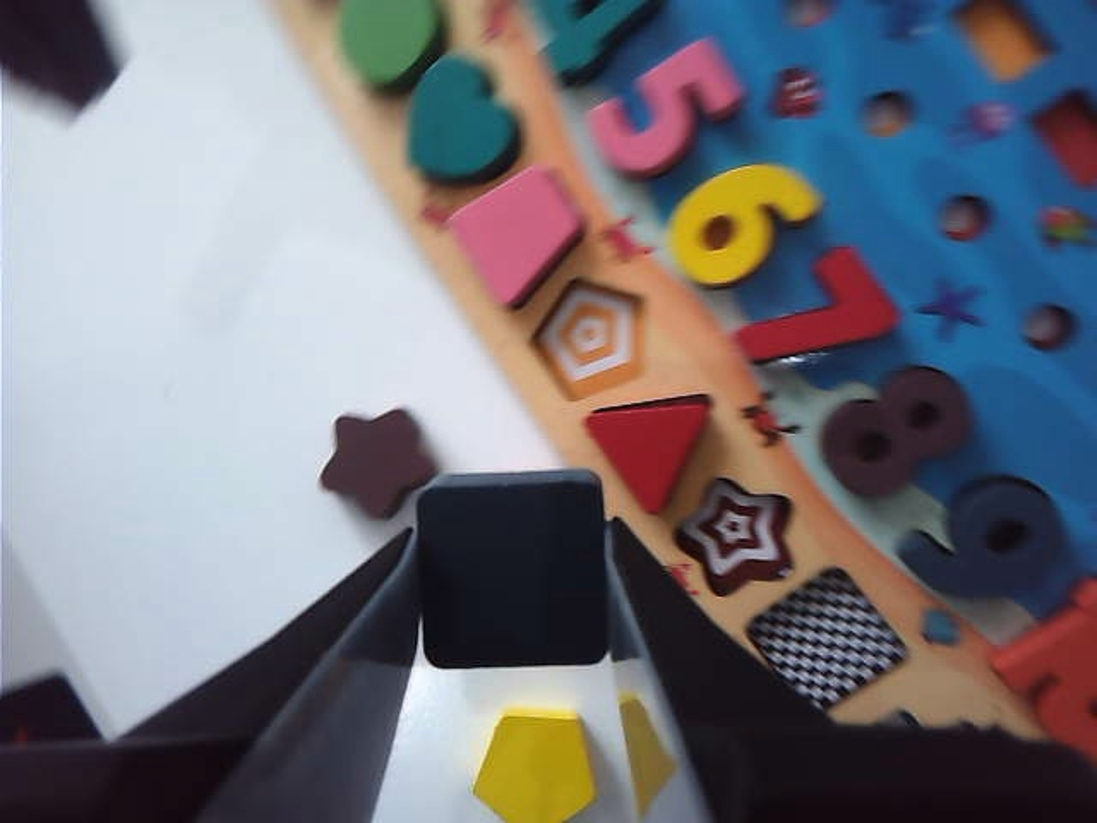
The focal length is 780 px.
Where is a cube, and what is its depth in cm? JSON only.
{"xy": [513, 568], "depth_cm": 11.7}
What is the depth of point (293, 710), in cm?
6.8
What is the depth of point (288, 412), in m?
0.254
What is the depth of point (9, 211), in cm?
26.3
